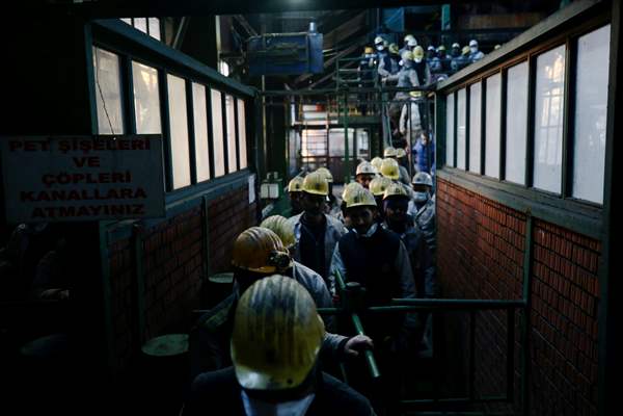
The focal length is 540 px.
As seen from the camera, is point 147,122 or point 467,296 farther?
point 467,296

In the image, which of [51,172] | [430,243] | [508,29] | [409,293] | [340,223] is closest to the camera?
[51,172]

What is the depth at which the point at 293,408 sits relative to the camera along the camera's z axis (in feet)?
6.05

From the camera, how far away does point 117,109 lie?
458 cm

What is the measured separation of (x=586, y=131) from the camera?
144 inches

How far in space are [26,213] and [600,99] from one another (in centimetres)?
370

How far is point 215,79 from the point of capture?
775cm

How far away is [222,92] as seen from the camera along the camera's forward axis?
8.68 meters

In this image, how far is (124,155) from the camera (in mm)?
3566

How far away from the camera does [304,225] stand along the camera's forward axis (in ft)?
19.8

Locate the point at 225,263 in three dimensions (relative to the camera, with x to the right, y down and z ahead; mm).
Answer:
(-1290, 836, 8203)

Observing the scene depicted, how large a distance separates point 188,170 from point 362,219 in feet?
7.72

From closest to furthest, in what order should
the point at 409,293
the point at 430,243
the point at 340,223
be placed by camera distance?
the point at 409,293, the point at 340,223, the point at 430,243

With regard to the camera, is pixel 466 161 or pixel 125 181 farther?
pixel 466 161

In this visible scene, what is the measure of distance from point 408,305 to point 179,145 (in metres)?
3.36

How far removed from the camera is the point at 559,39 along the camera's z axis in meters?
4.05

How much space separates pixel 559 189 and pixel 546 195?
5.5 inches

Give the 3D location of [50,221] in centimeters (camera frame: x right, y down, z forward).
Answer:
(-167, 8, 349)

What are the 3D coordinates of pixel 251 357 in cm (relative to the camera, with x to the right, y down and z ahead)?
(-20, 50, 183)

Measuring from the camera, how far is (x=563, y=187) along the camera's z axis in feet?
12.9

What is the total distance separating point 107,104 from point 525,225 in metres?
3.58

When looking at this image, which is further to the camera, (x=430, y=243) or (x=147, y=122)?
(x=430, y=243)

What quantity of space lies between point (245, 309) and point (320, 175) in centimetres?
494
